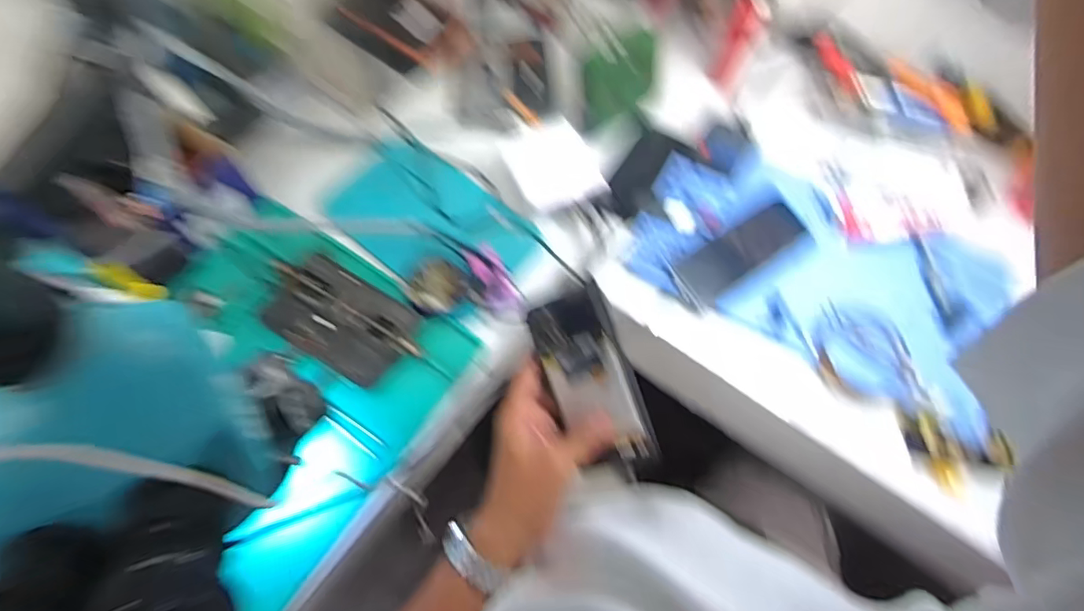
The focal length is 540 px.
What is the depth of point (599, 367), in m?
0.448
